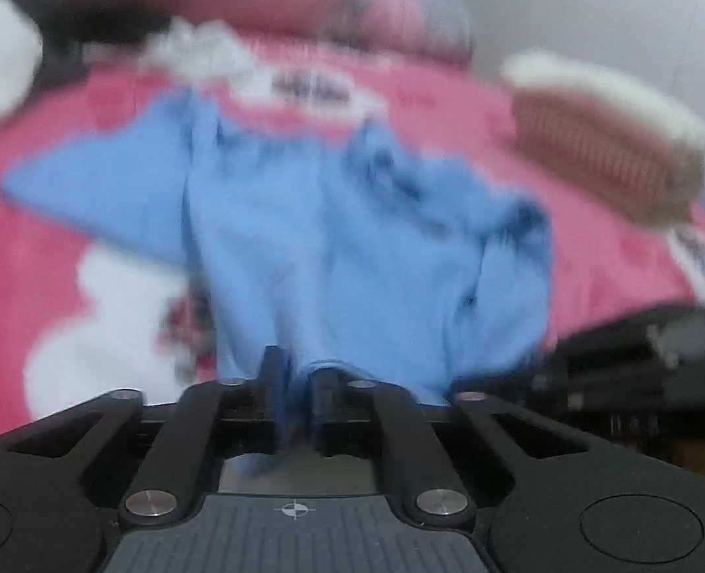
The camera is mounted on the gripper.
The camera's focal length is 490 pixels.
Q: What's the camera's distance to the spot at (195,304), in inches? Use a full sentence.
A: The camera sees the spot at (195,304) at a depth of 9.7 in.
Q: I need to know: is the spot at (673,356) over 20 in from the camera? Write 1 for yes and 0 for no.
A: 0
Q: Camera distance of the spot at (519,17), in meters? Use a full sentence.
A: Seen from the camera, the spot at (519,17) lies at a depth of 1.697 m.
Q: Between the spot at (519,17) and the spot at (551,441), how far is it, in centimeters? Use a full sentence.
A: distance from the spot at (551,441) to the spot at (519,17) is roughly 205.7 cm
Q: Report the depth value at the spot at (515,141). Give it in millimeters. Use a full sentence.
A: The distance between the lens and the spot at (515,141) is 710 mm.
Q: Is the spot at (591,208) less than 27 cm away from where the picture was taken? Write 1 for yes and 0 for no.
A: 0
